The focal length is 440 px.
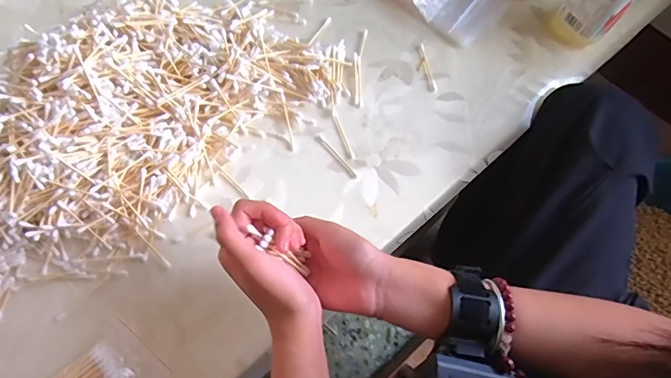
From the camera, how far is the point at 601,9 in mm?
505

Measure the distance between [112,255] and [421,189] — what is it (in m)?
0.336

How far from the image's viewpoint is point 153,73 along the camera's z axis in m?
0.490

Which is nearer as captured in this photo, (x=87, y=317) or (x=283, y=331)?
(x=283, y=331)

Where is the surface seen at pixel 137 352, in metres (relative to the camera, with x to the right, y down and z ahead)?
(-0.187, 0.155, 0.407)

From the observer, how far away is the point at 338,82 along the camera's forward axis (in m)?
0.532

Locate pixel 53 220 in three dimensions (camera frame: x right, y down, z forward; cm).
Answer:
(-27.8, 3.1, 42.8)

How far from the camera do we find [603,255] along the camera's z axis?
0.448 m

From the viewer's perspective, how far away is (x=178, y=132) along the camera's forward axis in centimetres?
48.1

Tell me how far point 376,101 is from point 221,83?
0.180 m

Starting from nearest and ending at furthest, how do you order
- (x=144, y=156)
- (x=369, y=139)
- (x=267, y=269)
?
(x=267, y=269) < (x=144, y=156) < (x=369, y=139)

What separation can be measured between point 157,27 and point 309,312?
0.376 metres

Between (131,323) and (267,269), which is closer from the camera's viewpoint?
(267,269)

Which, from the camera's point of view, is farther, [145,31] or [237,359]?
[145,31]

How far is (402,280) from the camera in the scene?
1.103ft

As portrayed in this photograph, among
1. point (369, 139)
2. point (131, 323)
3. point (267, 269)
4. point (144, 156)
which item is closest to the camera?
point (267, 269)

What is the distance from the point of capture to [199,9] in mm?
548

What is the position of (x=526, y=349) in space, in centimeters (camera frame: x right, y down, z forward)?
(13.8, 11.6, 31.8)

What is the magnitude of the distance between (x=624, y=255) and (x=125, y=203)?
509 mm

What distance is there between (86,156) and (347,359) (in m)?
0.561

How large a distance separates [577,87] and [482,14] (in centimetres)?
14.8

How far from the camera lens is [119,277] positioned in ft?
1.443

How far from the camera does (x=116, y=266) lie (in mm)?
445
